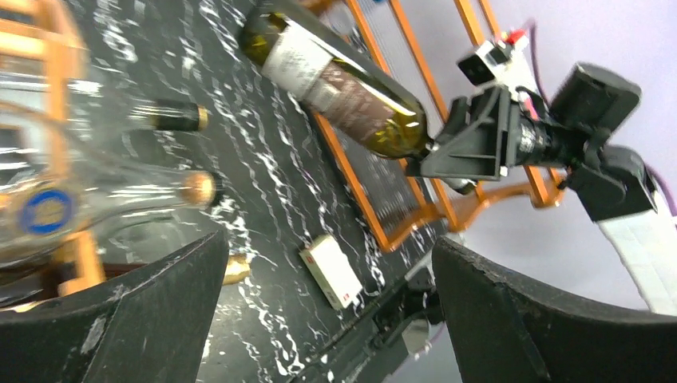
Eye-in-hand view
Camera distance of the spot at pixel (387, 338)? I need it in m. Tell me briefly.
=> The range from the camera to the spot at pixel (387, 338) is 0.649 m.
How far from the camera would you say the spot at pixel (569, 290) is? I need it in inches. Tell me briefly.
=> The camera sees the spot at pixel (569, 290) at a depth of 30.6 in.
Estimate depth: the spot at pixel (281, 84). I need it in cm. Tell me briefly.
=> The depth of the spot at pixel (281, 84) is 33.1 cm.
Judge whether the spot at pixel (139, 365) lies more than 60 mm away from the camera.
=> yes
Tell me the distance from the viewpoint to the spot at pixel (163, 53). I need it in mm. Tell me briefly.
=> The camera is separated from the spot at pixel (163, 53) by 488 mm.
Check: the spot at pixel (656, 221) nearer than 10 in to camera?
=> no
